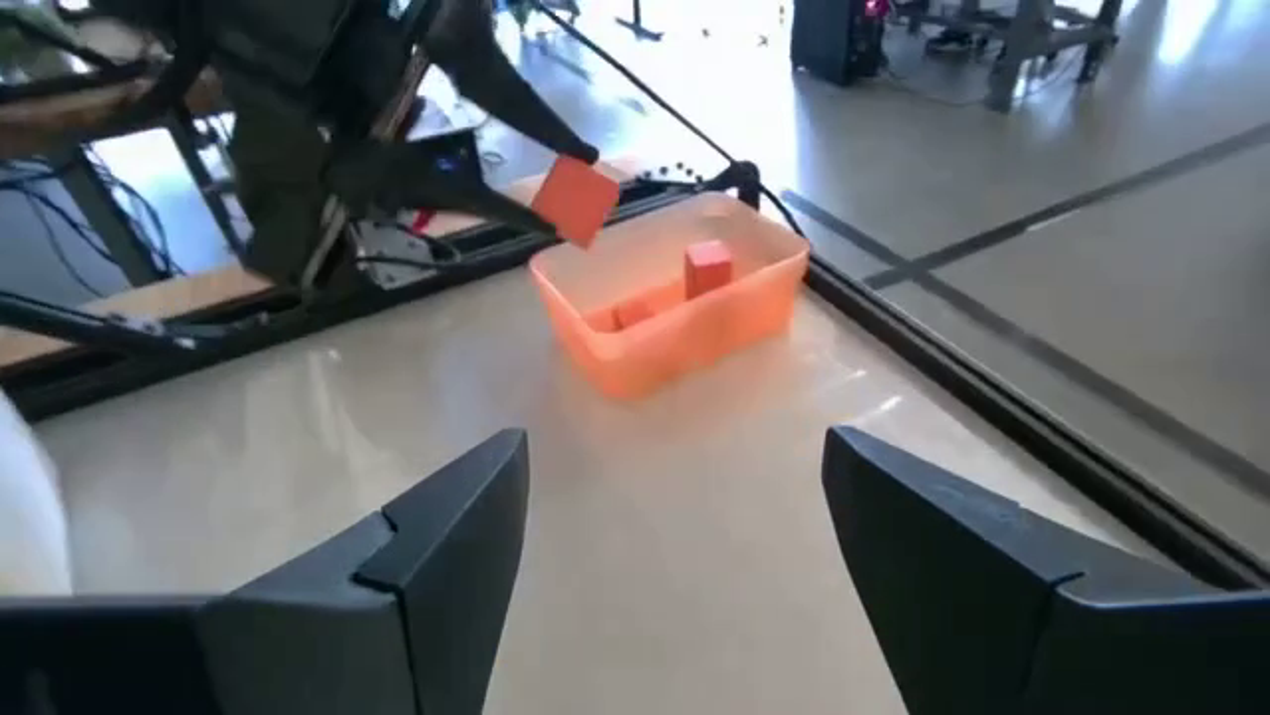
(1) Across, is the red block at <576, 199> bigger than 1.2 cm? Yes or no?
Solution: Yes
